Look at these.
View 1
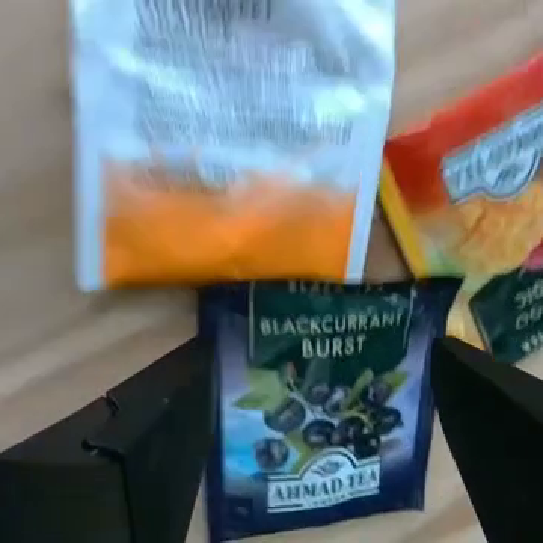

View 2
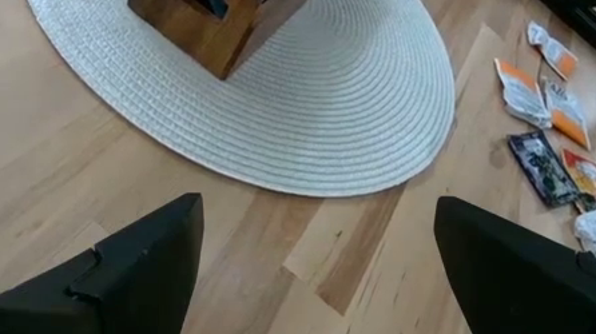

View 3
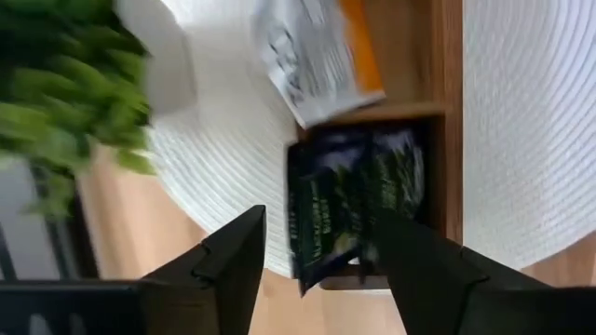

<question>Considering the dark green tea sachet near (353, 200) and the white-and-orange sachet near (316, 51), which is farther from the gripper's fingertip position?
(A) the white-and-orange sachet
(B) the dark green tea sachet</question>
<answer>(A) the white-and-orange sachet</answer>
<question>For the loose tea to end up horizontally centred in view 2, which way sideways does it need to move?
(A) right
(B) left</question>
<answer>(B) left</answer>
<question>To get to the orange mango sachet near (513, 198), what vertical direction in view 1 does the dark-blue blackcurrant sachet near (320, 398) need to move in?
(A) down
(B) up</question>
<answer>(B) up</answer>
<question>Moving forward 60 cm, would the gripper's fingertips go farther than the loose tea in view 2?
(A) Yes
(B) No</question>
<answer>(A) Yes</answer>
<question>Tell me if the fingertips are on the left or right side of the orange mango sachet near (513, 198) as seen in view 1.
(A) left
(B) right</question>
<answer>(A) left</answer>
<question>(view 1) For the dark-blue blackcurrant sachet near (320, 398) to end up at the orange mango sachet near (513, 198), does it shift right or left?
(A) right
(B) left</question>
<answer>(A) right</answer>
